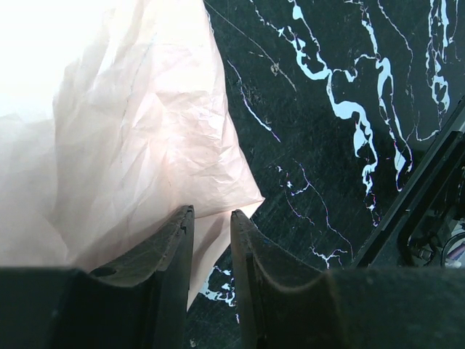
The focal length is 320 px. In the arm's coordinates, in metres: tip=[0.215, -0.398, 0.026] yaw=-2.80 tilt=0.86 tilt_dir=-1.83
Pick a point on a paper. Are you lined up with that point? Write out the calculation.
Paper: pixel (74, 132)
Going straight down, the gripper lands at: (210, 214)
Offset right in the image ≈ -0.057 m
Offset up in the image ≈ 0.040 m
Image right, in the arm's axes = (cos(yaw), sin(yaw)) = (cos(-2.80), sin(-2.80)) = (-0.942, -0.335)
Image up, in the arm's axes = (-sin(yaw), cos(yaw)) = (0.335, -0.942)
Move = offset right * image right + offset up * image up = -0.057 * (-0.942, -0.335) + 0.040 * (0.335, -0.942) = (0.067, -0.019) m
Goal = tip + move = (0.215, -0.398) + (0.067, -0.019) = (0.282, -0.417) m
Distance to move = sqrt(0.067^2 + (-0.019)^2) = 0.070 m
Lined up (within 0.02 m)? 0.070 >= 0.02, so no
